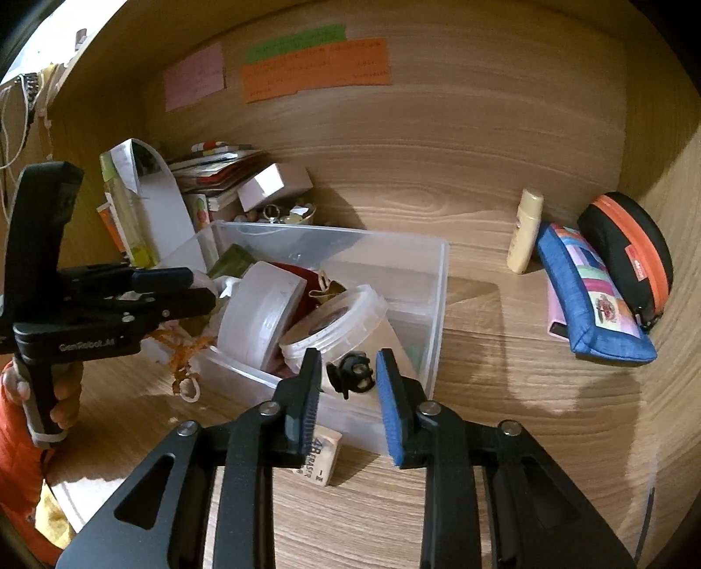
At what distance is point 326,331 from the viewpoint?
0.428 feet

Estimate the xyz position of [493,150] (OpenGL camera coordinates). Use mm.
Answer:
(174, 167, -253)

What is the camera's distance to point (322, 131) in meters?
0.306

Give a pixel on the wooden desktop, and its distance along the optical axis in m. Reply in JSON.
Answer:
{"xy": [544, 405], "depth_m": 0.159}

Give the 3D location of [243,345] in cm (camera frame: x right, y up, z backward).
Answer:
(-5.3, -2.9, -13.3)

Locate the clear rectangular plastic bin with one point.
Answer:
(432, 306)

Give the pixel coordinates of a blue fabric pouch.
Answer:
(587, 298)

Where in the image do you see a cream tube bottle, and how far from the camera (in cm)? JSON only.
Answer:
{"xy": [523, 231], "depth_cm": 25.4}

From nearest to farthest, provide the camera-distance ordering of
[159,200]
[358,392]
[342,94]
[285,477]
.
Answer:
[358,392] < [285,477] < [342,94] < [159,200]

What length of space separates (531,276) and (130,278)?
1.376 feet

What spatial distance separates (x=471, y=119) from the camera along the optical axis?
0.241 metres

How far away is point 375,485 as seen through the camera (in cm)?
13.8

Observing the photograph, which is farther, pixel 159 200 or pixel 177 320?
pixel 159 200

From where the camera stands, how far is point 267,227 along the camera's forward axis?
0.867 feet

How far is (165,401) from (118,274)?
11.9 centimetres

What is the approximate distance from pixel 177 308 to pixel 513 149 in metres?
0.365

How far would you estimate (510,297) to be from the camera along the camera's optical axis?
0.850 feet

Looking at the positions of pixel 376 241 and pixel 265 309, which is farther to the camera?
pixel 376 241

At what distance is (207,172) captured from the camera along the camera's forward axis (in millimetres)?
268

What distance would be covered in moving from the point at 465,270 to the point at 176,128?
52.0 centimetres

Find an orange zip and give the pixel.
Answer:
[631,254]

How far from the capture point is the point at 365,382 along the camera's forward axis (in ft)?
0.401
